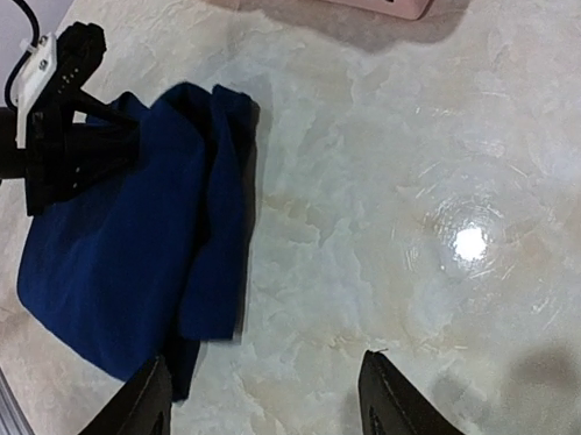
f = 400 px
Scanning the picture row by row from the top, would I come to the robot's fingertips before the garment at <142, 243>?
No.

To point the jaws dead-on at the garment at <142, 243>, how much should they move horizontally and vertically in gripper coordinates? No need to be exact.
You'd move 74 millimeters to the left and 55 millimeters down.

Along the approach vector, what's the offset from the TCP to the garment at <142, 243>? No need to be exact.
I'd say 137 millimeters.

